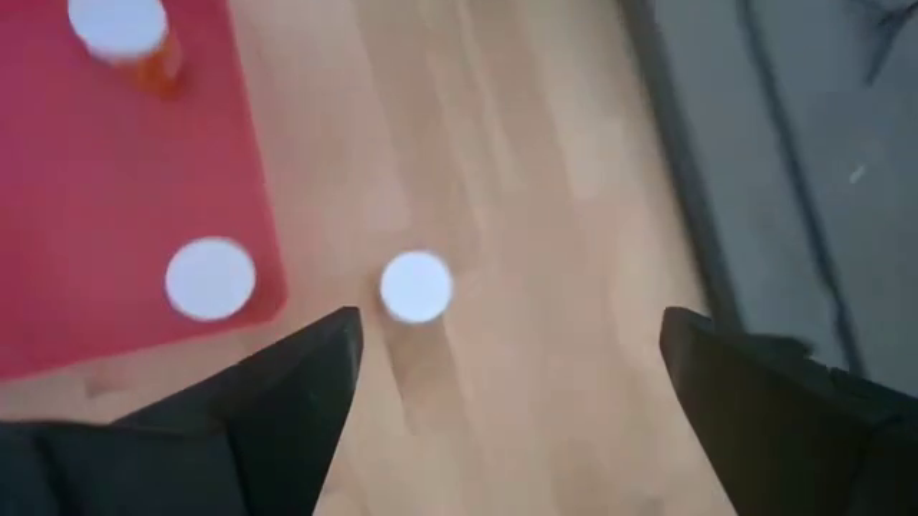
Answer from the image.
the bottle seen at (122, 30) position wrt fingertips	19.6 centimeters to the left, 8.3 centimeters up, 18.5 centimeters forward.
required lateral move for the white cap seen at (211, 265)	Left.
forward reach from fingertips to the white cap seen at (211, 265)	14.5 centimeters.
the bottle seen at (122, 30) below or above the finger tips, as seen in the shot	Above.
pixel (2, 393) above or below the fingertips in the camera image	Below.
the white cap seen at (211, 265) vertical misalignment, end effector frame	4.0 centimeters down.
